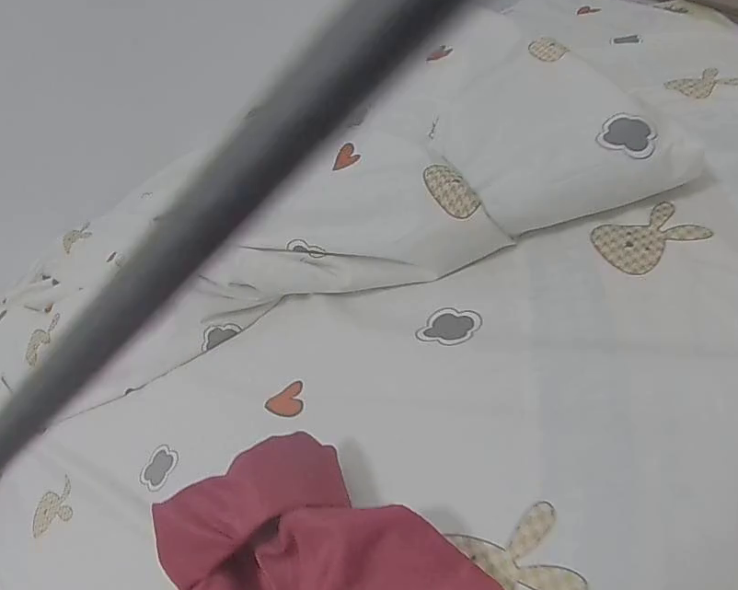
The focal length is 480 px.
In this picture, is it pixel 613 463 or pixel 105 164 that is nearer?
pixel 613 463

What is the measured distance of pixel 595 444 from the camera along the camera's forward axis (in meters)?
0.248

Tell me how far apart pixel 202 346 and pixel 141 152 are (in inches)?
22.71

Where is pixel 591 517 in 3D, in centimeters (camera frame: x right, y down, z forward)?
(11.9, 10.6, 21.9)

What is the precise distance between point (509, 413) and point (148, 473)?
0.316 metres

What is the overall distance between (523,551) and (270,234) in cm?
34.4

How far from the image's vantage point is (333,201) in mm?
440

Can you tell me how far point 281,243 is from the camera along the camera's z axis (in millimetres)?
439

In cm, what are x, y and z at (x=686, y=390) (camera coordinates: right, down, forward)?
(18.3, 4.4, 24.9)

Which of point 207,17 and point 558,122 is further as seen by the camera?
point 207,17

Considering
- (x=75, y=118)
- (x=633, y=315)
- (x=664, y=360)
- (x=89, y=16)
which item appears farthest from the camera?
(x=75, y=118)

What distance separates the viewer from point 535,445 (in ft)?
0.861

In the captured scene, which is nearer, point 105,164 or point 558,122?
point 558,122

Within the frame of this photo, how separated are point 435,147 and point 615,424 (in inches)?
11.16

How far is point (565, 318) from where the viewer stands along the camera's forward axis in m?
0.321

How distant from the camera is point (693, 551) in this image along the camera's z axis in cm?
18.6

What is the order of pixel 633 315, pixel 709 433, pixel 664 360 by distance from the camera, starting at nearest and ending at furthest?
pixel 709 433
pixel 664 360
pixel 633 315

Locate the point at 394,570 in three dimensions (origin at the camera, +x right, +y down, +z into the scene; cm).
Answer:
(1.6, 13.4, 21.1)

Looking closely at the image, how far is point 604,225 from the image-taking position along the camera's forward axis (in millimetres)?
369

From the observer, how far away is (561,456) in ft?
0.822

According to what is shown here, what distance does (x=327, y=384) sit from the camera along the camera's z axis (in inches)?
14.44

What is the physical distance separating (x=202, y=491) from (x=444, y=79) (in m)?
0.518
